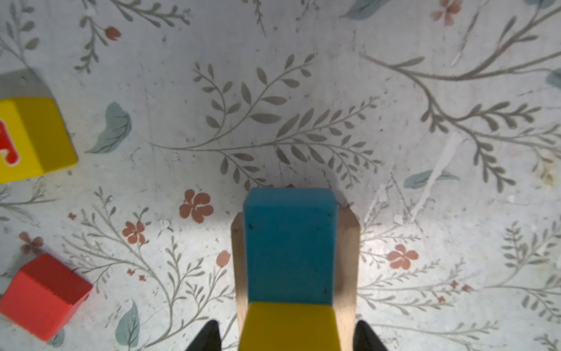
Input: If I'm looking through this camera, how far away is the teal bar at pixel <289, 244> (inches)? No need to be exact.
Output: 3 in
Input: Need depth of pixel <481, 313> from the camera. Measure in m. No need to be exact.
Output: 0.13 m
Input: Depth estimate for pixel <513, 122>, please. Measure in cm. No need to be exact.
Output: 11 cm
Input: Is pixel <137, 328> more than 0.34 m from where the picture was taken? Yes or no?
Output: no
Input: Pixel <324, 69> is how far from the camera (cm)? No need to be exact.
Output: 11 cm
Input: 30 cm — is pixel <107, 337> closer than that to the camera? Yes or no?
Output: yes
